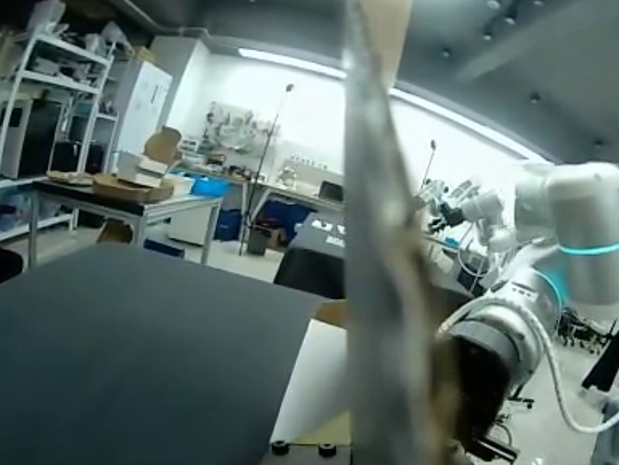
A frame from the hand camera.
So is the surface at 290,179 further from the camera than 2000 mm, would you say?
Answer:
Yep
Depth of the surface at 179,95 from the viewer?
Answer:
399.4 cm
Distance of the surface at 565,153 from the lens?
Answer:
420.6 cm
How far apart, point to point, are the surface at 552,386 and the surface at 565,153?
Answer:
395.6 cm
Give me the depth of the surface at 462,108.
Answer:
416.8 cm
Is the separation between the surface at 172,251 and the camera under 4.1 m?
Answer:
Yep
